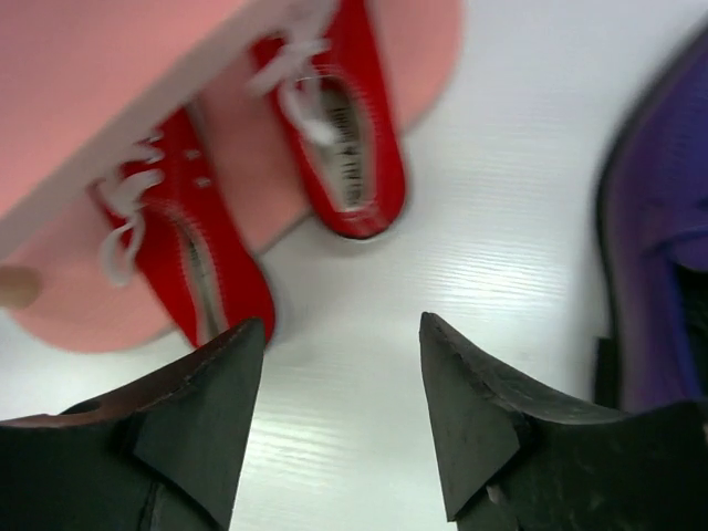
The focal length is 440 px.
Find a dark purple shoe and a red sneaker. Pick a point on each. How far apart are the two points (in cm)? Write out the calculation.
Dark purple shoe: pixel (653, 198), depth ≈ 25.8 cm
Red sneaker: pixel (330, 102), depth ≈ 21.4 cm
Gap in the image plane ≈ 19.4 cm
Depth gap = 25.8 - 21.4 = 4.4 cm
Total distance = sqrt(gap in the image plane^2 + depth gap^2) = sqrt(19.4^2 + 4.4^2) = 19.9 cm
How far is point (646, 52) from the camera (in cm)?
29.6
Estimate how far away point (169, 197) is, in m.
0.220
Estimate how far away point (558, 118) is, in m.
0.299
